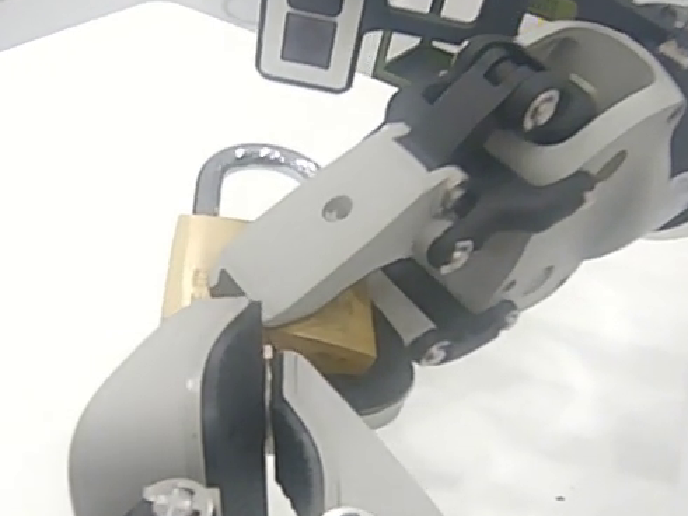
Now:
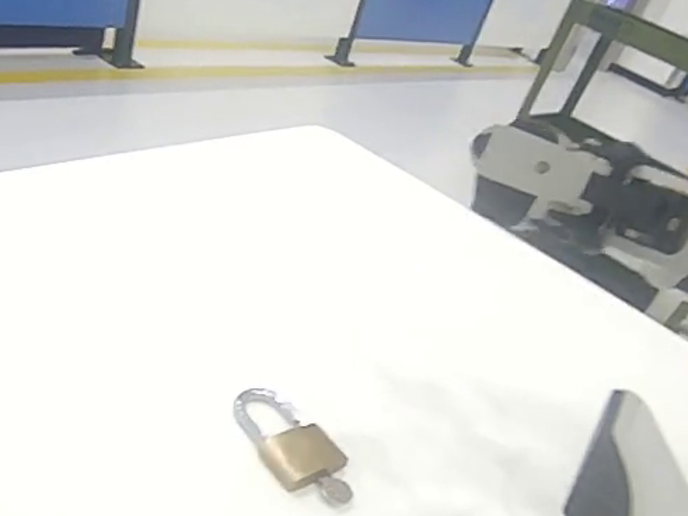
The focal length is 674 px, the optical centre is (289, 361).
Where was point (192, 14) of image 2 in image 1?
out of view
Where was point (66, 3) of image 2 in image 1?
out of view
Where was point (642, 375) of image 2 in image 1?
hidden
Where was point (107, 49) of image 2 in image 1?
out of view
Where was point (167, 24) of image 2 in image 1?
out of view
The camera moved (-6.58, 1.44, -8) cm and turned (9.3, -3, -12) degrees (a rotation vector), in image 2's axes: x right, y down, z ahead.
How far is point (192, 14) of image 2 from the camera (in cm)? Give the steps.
In image 1: out of view, so can't triangulate
Depth ≈ 266.2 cm
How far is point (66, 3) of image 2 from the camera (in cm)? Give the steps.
In image 1: out of view, so can't triangulate
Depth ≈ 222.4 cm
